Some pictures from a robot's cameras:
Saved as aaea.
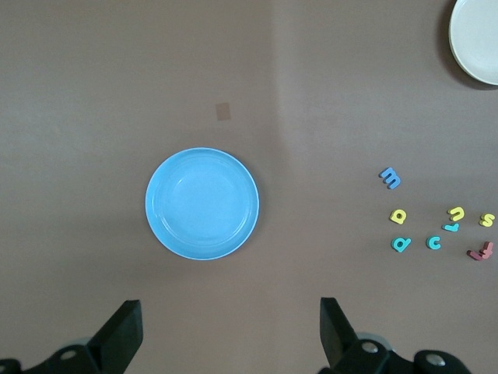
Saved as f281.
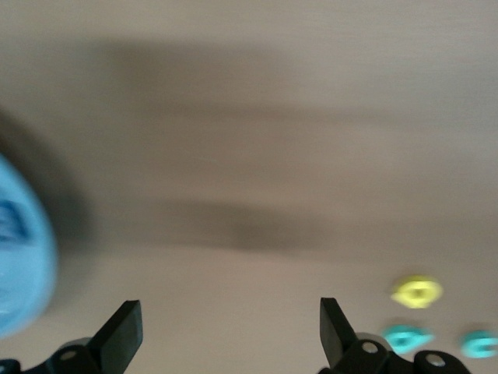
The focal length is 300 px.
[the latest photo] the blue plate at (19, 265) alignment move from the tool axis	Left 16.2 cm, up 0.2 cm
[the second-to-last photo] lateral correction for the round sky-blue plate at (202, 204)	Left 7.8 cm
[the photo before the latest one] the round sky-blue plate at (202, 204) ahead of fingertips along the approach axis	38.2 cm
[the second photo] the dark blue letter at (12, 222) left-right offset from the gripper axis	Left 15.3 cm
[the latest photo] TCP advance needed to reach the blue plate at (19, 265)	5.7 cm
